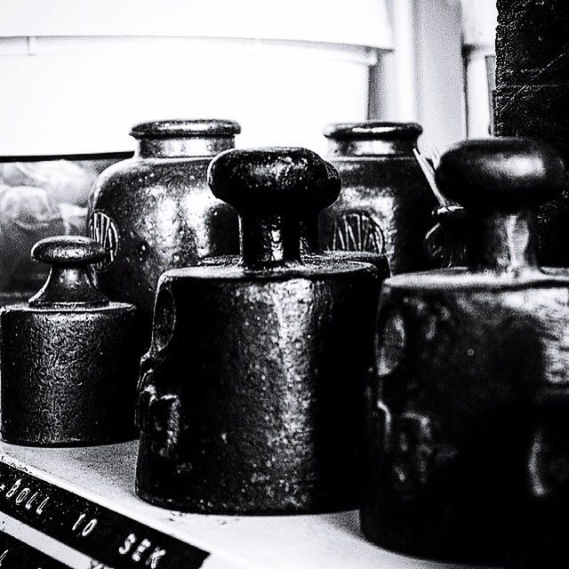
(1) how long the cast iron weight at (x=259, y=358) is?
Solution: Maybe 10.4 cm.
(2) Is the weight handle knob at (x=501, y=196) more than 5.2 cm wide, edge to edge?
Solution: no
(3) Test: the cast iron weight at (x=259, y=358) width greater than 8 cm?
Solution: no
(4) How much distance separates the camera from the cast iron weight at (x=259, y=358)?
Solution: The camera is 48.6 cm from the cast iron weight at (x=259, y=358).
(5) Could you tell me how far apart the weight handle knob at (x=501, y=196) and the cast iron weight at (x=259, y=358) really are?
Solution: About 8.6 cm, straight-line.
